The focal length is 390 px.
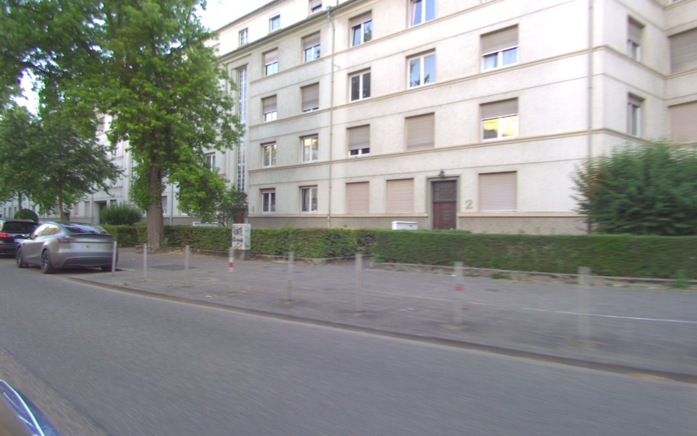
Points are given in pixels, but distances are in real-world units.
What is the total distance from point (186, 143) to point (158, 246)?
490 centimetres

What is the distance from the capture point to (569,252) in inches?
379

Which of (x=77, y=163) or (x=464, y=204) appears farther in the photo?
(x=77, y=163)

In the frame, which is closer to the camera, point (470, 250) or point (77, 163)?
point (470, 250)

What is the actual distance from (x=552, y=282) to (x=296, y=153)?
17563 mm

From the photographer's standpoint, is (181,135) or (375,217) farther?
(375,217)

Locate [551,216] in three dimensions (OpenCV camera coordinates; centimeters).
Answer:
(790, -5, 1551)

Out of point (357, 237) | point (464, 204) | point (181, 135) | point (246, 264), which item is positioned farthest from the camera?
point (464, 204)

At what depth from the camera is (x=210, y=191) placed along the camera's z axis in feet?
62.5

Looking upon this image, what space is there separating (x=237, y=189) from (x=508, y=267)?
58.7ft

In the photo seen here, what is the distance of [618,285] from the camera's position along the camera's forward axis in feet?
29.5

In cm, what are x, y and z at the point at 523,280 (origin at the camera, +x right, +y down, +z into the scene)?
(427, 149, 971)

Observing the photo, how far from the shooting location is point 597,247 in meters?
9.38

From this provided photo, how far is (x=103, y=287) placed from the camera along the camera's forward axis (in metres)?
9.15

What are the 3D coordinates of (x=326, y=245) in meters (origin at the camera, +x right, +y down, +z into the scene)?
(-0.76, 0.93, 13.52)

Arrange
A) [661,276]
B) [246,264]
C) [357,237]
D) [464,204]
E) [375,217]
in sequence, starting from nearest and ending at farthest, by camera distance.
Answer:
1. [661,276]
2. [246,264]
3. [357,237]
4. [464,204]
5. [375,217]

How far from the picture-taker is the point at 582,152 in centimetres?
1492

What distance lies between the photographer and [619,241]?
30.2 ft

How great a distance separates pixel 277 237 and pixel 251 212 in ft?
42.7

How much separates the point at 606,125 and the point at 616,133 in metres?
0.63

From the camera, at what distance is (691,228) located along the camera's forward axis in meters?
9.82

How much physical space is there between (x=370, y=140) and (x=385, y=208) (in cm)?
361

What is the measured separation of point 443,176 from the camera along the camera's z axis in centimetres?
1824
